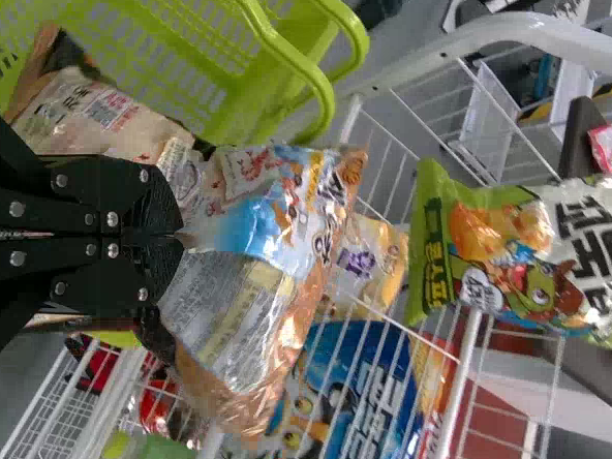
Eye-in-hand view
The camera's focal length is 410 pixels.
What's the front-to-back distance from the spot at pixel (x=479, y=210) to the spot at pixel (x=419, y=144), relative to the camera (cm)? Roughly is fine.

167 cm

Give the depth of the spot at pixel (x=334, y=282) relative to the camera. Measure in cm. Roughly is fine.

56 cm

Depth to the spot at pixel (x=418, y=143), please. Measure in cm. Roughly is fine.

204 cm

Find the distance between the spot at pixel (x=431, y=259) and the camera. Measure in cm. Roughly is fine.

38 cm

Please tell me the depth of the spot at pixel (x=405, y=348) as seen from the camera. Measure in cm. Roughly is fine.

45 cm

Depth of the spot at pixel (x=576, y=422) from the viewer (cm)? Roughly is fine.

176 cm

